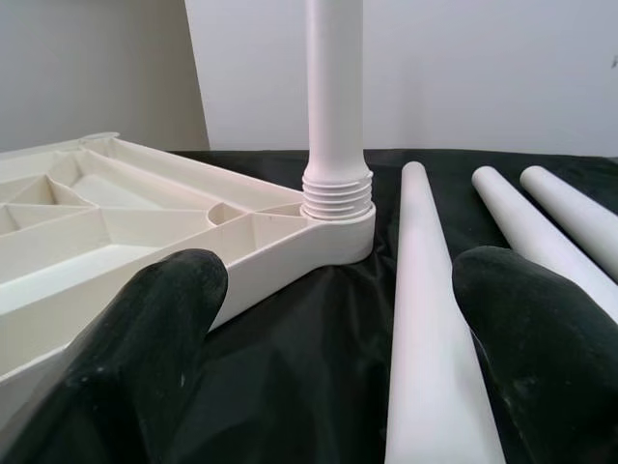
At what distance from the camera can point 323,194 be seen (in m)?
0.260

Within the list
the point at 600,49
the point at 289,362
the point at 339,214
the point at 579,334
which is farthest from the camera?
the point at 600,49

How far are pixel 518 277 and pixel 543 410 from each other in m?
0.024

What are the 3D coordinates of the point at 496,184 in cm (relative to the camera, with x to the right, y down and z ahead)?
(16.7, -3.8, 34.5)

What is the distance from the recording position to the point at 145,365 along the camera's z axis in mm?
62

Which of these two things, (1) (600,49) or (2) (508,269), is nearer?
(2) (508,269)

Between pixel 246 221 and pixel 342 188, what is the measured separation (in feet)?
0.239

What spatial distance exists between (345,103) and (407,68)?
0.890 feet

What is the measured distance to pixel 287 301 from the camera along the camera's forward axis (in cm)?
24.7

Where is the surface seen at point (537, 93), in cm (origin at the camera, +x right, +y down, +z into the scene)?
(25.8, -15.1, 43.7)

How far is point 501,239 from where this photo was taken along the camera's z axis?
0.956ft

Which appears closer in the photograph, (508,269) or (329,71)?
(508,269)

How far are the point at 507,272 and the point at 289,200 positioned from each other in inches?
9.14

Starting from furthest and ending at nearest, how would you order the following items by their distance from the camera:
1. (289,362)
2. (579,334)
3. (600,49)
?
(600,49)
(289,362)
(579,334)

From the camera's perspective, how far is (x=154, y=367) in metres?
0.064

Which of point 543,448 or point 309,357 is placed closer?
point 543,448

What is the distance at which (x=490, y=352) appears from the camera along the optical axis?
8.5 cm

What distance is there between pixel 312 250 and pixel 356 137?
8.0cm

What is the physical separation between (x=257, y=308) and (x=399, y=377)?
0.120 meters

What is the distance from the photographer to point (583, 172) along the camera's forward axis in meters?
0.430

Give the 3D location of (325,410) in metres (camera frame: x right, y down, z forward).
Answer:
(0.007, 0.075, 0.161)

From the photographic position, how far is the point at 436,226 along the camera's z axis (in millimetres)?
236

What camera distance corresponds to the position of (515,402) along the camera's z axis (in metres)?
0.077
